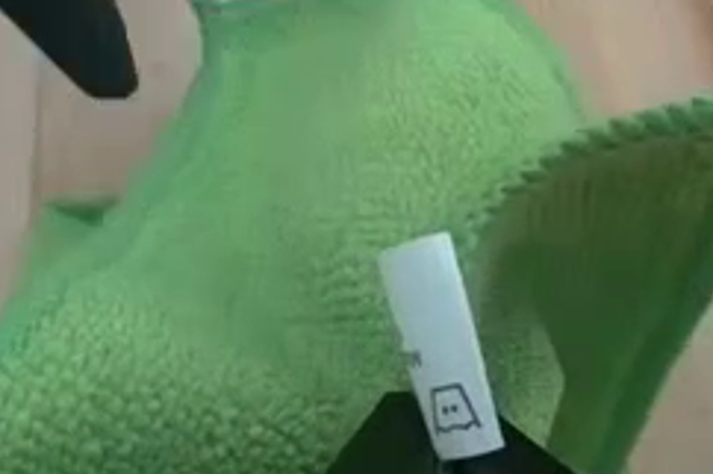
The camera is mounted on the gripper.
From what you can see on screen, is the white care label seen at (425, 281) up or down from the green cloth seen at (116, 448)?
Up

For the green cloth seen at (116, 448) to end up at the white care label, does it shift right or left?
Right

